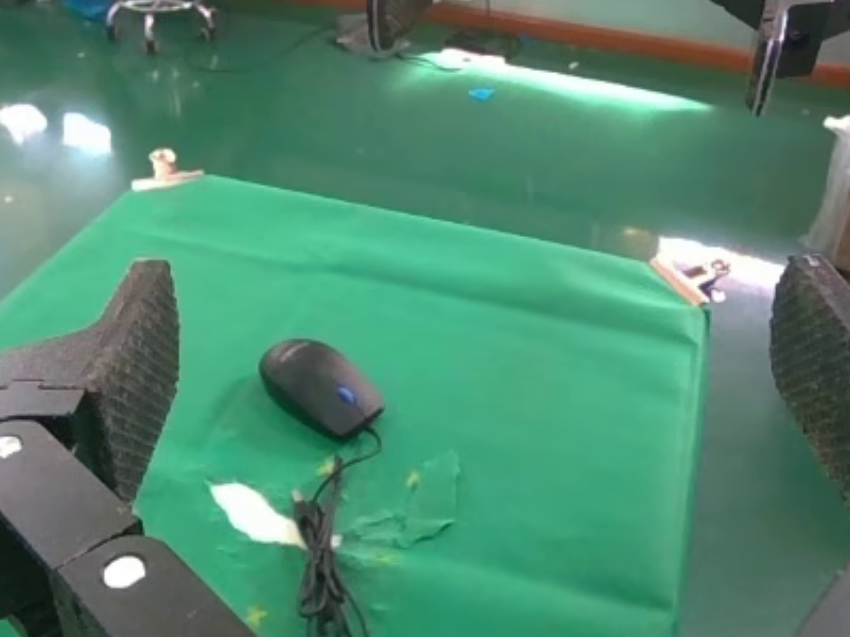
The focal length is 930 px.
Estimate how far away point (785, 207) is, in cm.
221.9
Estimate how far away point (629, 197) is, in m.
2.227
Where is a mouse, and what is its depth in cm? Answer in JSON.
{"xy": [322, 386], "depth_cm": 67.9}
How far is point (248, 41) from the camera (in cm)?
280.3
